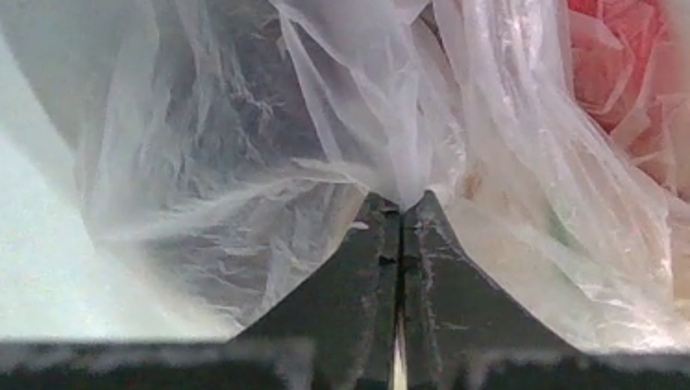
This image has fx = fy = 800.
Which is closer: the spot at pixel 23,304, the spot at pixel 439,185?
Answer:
the spot at pixel 439,185
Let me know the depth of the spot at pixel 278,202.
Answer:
6.8 in
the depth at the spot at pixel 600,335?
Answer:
6.2 in
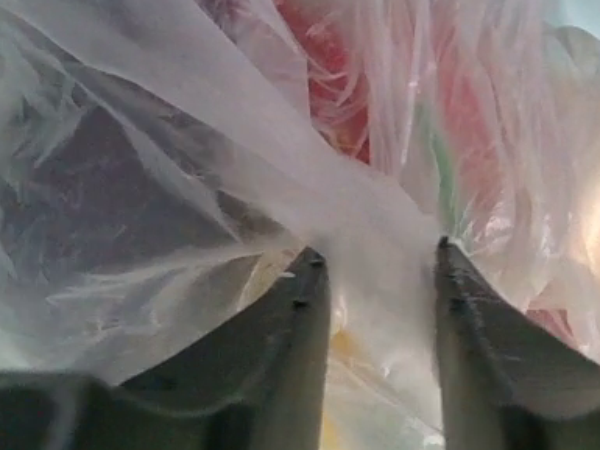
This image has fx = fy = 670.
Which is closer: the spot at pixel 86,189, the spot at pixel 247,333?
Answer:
the spot at pixel 247,333
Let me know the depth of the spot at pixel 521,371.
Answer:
3.1 in
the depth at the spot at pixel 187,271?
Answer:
6.4 in
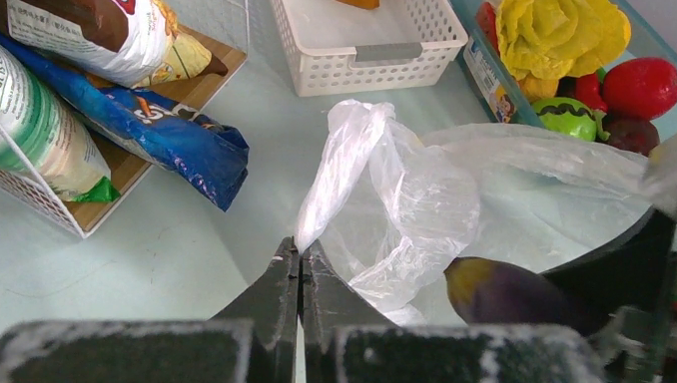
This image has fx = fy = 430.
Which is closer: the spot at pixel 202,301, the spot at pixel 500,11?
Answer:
the spot at pixel 202,301
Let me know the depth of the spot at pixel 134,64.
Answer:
14.7 in
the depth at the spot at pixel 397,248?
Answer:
7.9 in
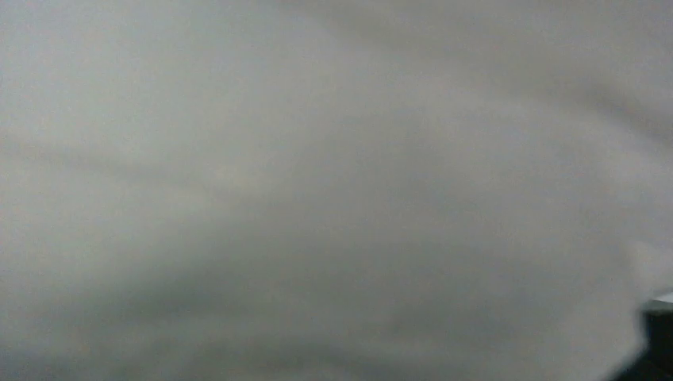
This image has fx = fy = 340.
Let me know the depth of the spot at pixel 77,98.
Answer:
6.6 in
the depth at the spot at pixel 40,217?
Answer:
6.2 in
